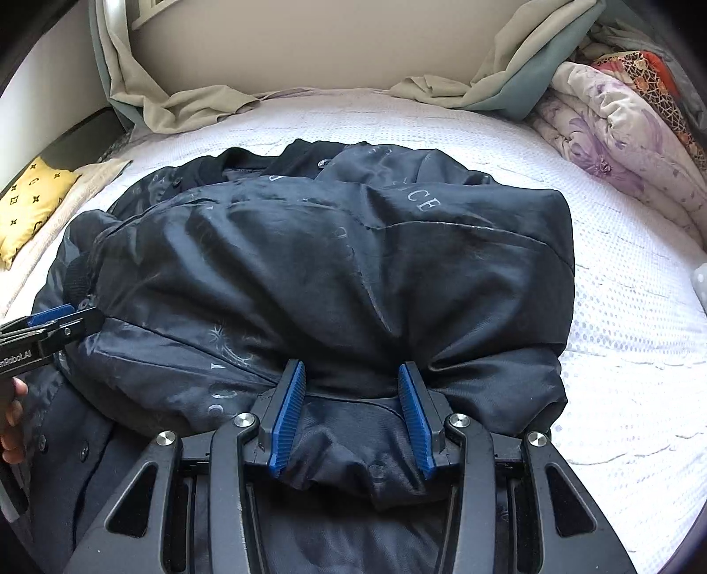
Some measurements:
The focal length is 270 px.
The camera sees point [412, 243] at a depth of 118 millimetres.
Checking point [168, 415] against point [257, 120], the farther from the camera turns out to be point [257, 120].
Point [413, 314] sits 114 millimetres from the camera.
The straight-line distance between point [541, 300] and point [257, 120] is 589 millimetres.
The vector from point [168, 415] to point [153, 402] has a length of 10 millimetres.
The distance separating point [413, 314] and point [412, 243] is roughly 32 millimetres.
